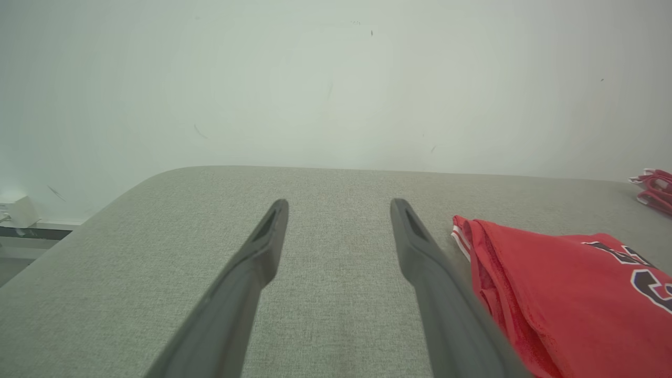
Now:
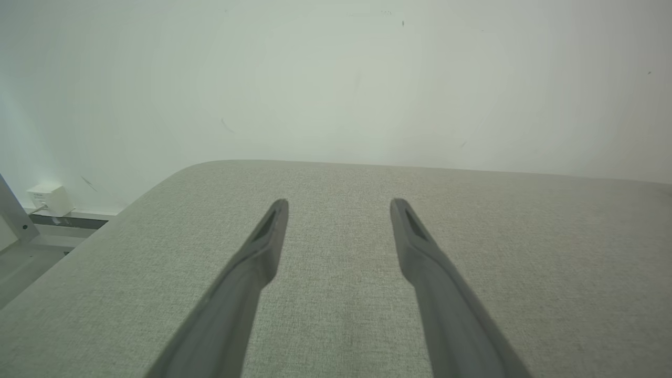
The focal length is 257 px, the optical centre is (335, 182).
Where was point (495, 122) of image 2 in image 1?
[461, 127]
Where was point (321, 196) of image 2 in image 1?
[290, 200]
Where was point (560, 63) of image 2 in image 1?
[519, 72]
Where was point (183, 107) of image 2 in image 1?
[155, 114]
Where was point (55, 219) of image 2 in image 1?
[20, 231]
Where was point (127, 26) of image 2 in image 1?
[96, 32]
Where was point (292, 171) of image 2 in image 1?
[264, 176]
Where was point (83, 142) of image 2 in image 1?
[49, 149]
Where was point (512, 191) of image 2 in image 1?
[472, 192]
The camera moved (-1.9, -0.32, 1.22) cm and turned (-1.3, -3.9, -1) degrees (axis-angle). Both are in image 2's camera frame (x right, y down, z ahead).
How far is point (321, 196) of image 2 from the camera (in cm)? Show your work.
In image 1: (290, 200)
Lens distortion: small
Corrected for the turn = (290, 200) rotated by (1.3, 3.9, 1) degrees = (308, 193)
Parallax in x = 308 - 321 = -13 px
Pixels from centre = 308 - 335 = -27 px
Depth = (focal length × move right - pixels from centre × move ahead) / parallax = (257 × (-1.9) - (-27) × 1.22) / (-13) = (-488.3 - (-32.94)) / (-13) = -455.36 / (-13) = 35.0 cm
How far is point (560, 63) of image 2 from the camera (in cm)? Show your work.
In image 1: (519, 72)
Lens distortion: too large to triangulate
Depth ≈ 52.5 cm
